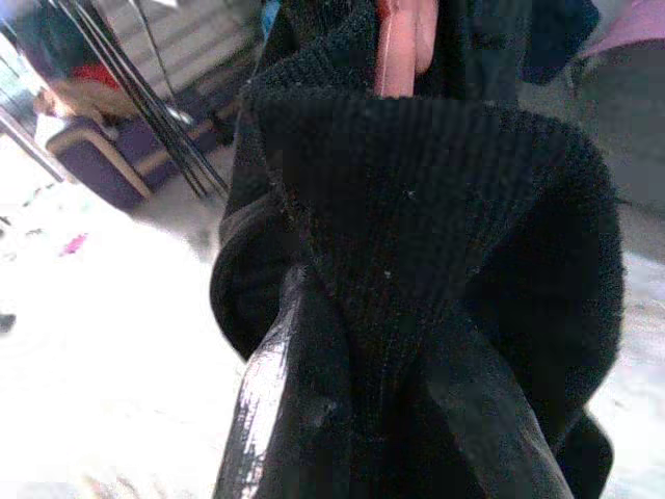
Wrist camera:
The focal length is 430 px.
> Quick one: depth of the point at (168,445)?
42.0 in
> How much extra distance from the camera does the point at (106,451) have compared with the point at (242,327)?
39.9 in
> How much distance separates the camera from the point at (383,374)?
2.5 in
